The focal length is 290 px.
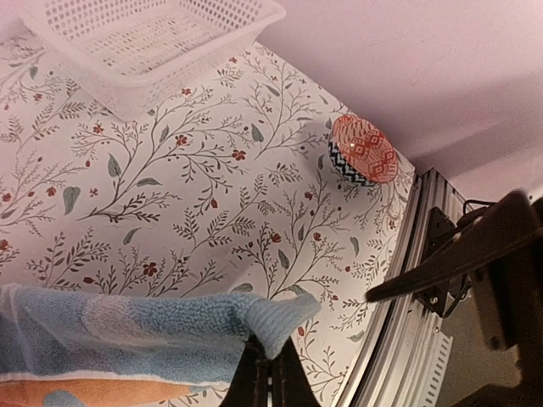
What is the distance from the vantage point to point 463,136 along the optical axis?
0.479 meters

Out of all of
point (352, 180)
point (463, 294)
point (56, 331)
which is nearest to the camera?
point (56, 331)

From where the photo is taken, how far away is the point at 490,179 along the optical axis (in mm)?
500

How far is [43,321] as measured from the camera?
16.4 centimetres

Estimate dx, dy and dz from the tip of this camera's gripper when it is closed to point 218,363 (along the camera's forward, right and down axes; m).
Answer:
(0.045, -0.028, 0.037)

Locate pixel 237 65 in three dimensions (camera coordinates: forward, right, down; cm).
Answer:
(45.6, -5.2, -22.8)

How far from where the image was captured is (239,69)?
450 millimetres

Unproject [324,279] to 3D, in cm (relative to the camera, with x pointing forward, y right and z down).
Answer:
(32.7, 6.5, 9.4)

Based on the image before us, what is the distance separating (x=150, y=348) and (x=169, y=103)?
308 mm

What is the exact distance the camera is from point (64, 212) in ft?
0.800

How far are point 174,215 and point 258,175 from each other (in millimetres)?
119

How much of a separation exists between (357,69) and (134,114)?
415mm

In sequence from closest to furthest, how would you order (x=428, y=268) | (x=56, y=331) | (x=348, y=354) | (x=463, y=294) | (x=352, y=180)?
(x=428, y=268) → (x=56, y=331) → (x=348, y=354) → (x=352, y=180) → (x=463, y=294)

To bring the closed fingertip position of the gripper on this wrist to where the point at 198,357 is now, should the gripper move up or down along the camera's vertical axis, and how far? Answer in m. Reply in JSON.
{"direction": "down", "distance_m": 0.036}

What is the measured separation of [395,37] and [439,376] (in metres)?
0.558

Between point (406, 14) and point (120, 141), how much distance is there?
48.8 cm

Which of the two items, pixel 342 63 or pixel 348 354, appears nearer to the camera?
pixel 348 354

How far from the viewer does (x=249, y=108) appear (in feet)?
1.349

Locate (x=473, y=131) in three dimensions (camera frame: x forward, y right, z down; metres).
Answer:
(0.461, 0.403, -0.133)

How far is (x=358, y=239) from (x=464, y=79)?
0.357 meters

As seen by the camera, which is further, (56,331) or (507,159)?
(507,159)

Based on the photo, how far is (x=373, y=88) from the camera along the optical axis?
516 mm

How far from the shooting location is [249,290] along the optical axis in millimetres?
287

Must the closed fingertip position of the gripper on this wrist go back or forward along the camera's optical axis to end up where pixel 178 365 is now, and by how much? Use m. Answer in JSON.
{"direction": "forward", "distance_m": 0.052}

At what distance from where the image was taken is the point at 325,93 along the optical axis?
51.2cm

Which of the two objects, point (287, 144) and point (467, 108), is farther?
point (467, 108)

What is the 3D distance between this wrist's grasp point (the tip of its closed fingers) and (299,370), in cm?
2.6
